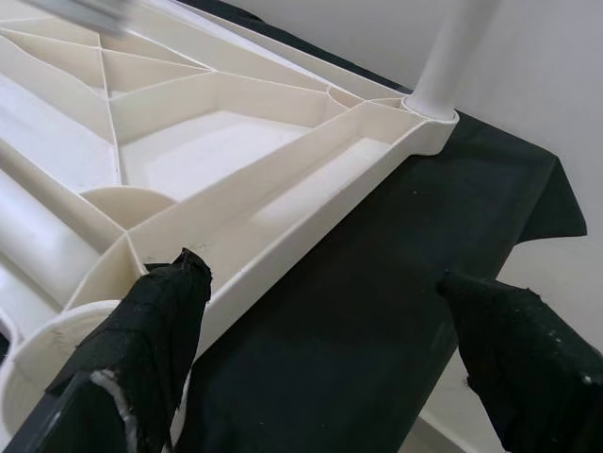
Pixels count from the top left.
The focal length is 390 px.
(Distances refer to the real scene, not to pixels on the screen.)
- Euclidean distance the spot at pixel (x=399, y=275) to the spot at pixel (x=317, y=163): 0.105 m
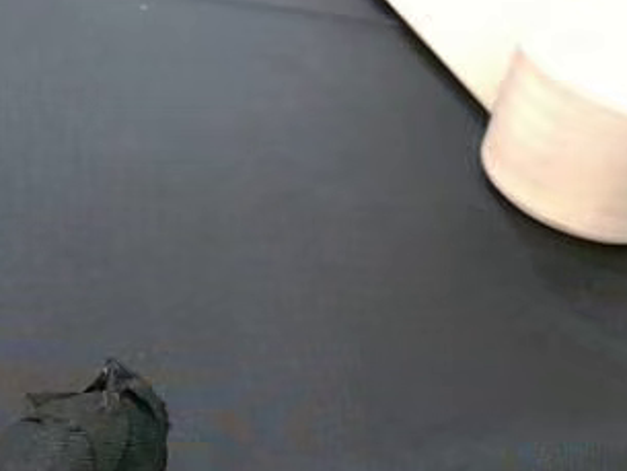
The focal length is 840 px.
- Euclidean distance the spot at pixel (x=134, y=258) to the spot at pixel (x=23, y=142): 0.049 m
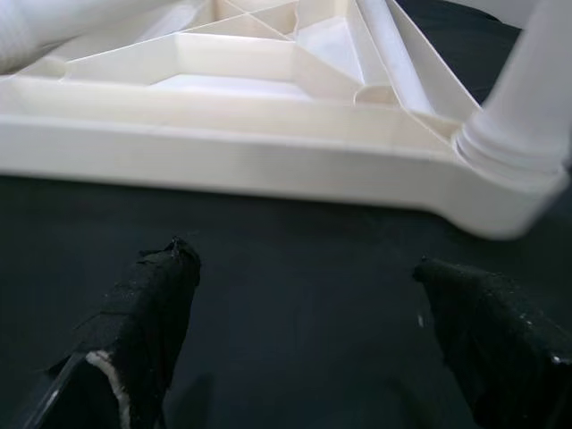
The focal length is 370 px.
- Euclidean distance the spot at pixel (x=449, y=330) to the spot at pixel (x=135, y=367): 0.069 m
